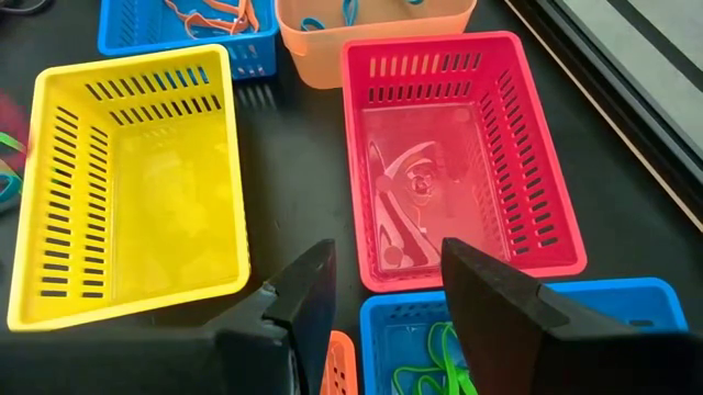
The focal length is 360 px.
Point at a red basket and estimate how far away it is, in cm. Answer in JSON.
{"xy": [537, 198], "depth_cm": 20.6}
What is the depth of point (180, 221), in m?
0.238
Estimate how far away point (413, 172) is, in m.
0.252
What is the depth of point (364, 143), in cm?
25.6
